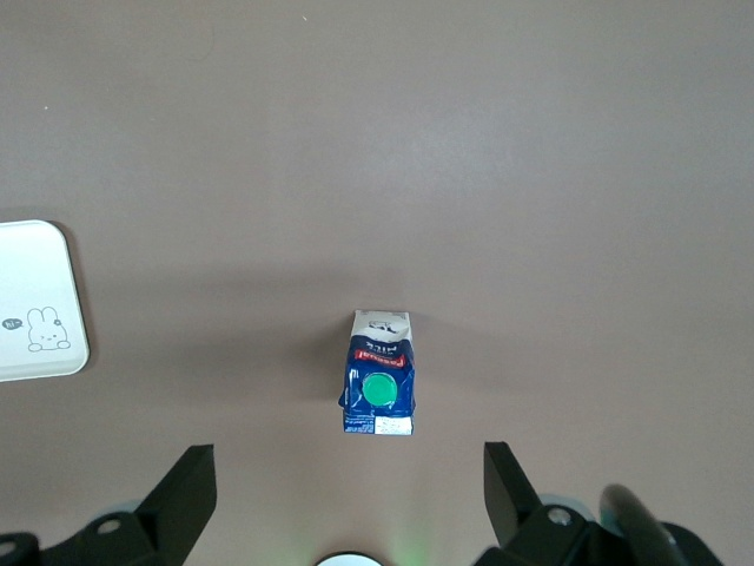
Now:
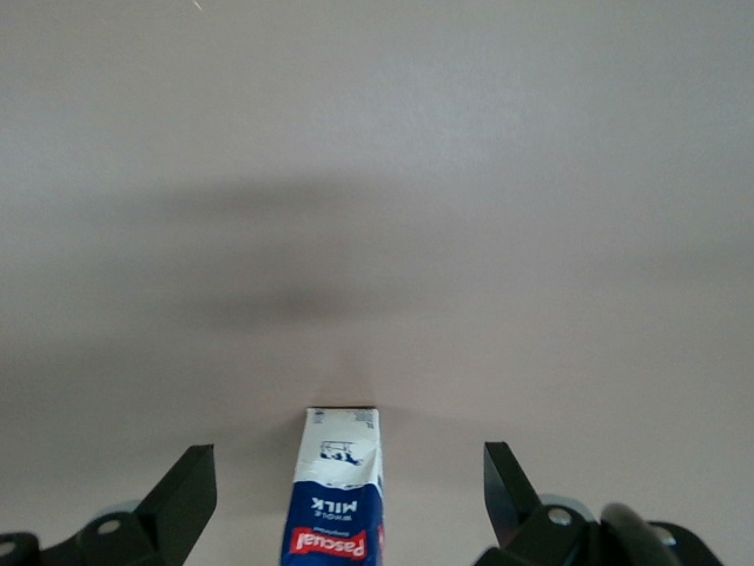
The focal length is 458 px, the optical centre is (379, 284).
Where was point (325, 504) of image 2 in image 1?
[375, 346]
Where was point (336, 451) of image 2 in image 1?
[380, 325]
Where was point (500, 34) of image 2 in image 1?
[504, 43]
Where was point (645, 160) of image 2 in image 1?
[607, 133]
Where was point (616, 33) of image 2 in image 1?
[584, 45]
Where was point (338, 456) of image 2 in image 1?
[382, 328]
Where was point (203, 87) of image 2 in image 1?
[302, 70]
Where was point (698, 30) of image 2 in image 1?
[640, 45]
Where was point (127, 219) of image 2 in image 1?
[240, 159]
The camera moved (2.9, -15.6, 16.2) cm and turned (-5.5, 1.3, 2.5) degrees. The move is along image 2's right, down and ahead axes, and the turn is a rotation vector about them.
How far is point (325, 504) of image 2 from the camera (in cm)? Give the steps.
Same point in image 1: (375, 346)
Lens distortion: small
With the camera's turn undone = (375, 346) rotated by (5.5, -1.3, -2.5) degrees = (366, 302)
Parallax in y = 302 - 504 = -202 px
Pixels from centre = 302 - 284 = 18 px
Depth = (focal length * move down - pixels from centre * move ahead) / parallax = (458 * (-15.6) - 18 * 16.2) / (-202) = (-7144.8 - 291.6) / (-202) = -7436.4 / (-202) = 36.8 cm
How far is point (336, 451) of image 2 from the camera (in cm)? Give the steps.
Same point in image 1: (380, 325)
Lens distortion: small
With the camera's turn undone = (380, 325) rotated by (5.5, -1.3, -2.5) degrees = (370, 281)
Parallax in y = 281 - 451 = -170 px
Pixels from centre = 281 - 284 = -3 px
Depth = (focal length * move down - pixels from centre * move ahead) / parallax = (458 * (-15.6) - (-3) * 16.2) / (-170) = (-7144.8 - (-48.6)) / (-170) = -7096.2 / (-170) = 41.7 cm
